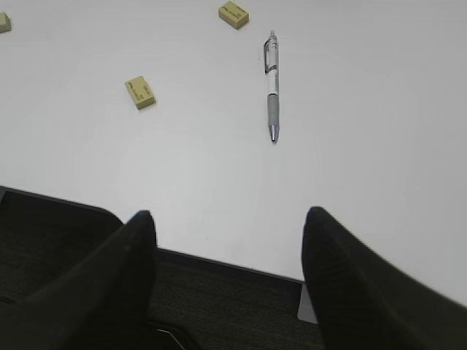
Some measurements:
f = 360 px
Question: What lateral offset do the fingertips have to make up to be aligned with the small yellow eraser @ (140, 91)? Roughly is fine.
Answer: I'd say 9 cm left.

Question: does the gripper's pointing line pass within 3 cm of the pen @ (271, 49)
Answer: No

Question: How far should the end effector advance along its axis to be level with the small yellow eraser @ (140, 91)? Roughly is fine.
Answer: 29 cm or so.

